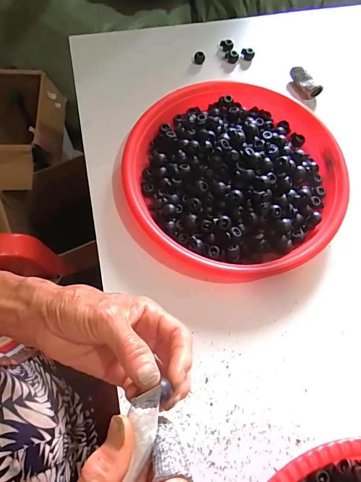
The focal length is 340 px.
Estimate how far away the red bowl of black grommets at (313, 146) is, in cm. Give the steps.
Edges: (122, 181), (349, 181)
Real size: about 26.7 cm
Size in the image = 349 - 122 = 227 px
Distance = focal length * real size / size in the image = 340 * 26.7 / 227 = 40.0 cm
